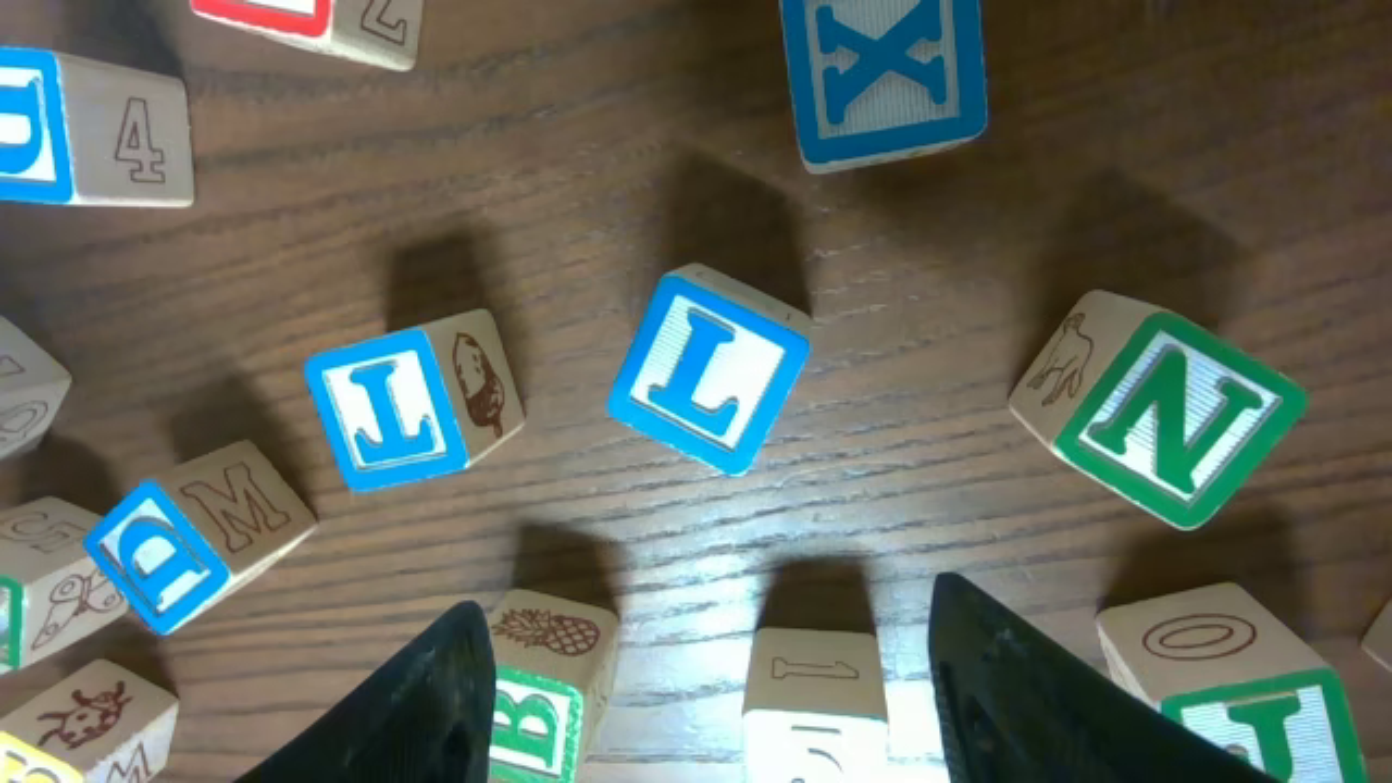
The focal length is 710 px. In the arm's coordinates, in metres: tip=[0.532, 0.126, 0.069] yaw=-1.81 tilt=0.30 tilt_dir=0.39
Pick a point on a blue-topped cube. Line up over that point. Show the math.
Blue-topped cube: at (718, 355)
Where the gripper would land: (746, 480)
Offset right in the picture ≈ -0.003 m
Offset up in the picture ≈ 0.033 m
Picture right, in the arm's axes = (cos(yaw), sin(yaw)) = (cos(-1.81), sin(-1.81)) = (-0.237, -0.972)
Picture up, in the arm's axes = (-sin(yaw), cos(yaw)) = (0.972, -0.237)
Move = offset right × picture right + offset up × picture up = -0.003 × (-0.237, -0.972) + 0.033 × (0.972, -0.237) = (0.033, -0.005) m
Target = tip + move = (0.532, 0.126) + (0.033, -0.005) = (0.565, 0.121) m
Distance to move = √(0.033² + (-0.005)²) = 0.033 m
Lined up before moving (within 0.02 m)? 0.033 ≥ 0.02, so no
